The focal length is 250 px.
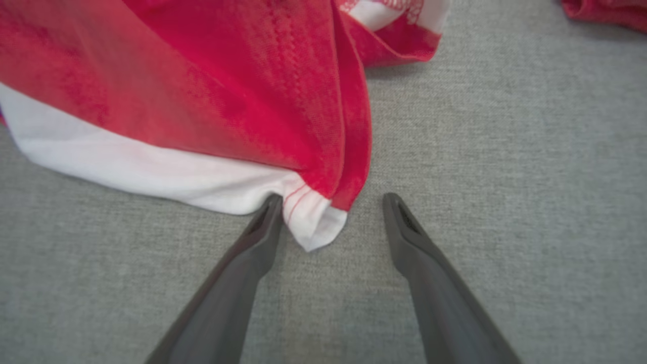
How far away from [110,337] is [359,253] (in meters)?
0.101

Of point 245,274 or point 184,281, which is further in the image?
point 184,281

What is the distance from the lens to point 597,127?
0.098 metres

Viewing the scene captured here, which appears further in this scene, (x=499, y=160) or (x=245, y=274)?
(x=499, y=160)

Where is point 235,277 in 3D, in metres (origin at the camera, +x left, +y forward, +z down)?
(0.024, 0.068, 0.026)

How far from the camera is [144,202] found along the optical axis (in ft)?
0.327

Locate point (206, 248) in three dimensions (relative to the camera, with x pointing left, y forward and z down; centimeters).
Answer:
(4.4, 9.4, 2.5)

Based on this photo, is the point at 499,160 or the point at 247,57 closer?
the point at 247,57

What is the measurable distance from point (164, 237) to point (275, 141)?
0.058 meters

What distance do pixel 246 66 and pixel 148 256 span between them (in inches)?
3.16

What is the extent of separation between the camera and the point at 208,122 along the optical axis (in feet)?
0.289

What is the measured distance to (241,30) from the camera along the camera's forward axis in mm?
71

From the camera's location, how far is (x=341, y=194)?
91mm

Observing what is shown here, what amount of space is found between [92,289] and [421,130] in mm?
146

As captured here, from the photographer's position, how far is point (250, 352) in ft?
0.284

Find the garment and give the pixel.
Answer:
(227,91)

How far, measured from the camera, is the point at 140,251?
96mm

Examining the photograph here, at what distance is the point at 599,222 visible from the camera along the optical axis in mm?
88
